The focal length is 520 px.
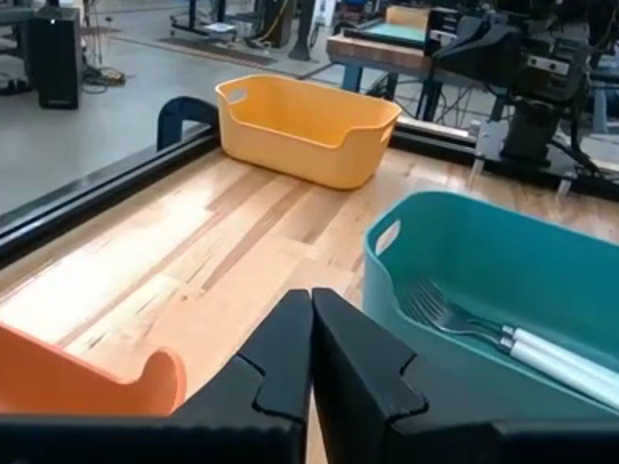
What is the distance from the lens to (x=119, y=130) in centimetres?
317.0

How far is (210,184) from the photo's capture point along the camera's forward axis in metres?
0.553

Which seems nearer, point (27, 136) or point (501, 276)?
point (501, 276)

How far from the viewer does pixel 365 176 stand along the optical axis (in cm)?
60.2

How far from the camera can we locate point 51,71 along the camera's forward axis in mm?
3336

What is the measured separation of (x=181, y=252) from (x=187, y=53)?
5.220 metres

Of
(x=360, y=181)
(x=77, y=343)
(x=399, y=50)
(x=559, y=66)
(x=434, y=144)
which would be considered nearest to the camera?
(x=77, y=343)

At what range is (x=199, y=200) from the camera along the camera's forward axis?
514 mm

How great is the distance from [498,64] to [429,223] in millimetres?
219

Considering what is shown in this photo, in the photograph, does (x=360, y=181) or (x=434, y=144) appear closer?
(x=360, y=181)

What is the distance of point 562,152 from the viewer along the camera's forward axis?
728 millimetres

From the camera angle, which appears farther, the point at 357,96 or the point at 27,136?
the point at 27,136

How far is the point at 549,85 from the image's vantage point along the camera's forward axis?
0.517m

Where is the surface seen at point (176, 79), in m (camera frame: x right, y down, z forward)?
(-1.160, -1.327, 4.392)

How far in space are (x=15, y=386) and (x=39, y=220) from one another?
0.663 ft

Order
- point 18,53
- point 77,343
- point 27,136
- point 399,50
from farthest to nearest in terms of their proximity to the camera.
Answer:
point 18,53 > point 27,136 > point 399,50 > point 77,343

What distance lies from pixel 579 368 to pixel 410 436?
0.349 metres

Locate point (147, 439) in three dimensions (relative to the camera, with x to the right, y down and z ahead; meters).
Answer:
(-0.011, 0.014, 0.034)

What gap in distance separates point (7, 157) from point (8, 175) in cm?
24.9

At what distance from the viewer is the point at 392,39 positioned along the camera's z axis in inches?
76.50

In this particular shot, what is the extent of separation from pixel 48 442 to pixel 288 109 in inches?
27.63

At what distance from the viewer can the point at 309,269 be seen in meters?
0.436

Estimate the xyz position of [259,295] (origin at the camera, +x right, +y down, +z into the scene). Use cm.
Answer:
(-3.9, 4.8, 39.2)
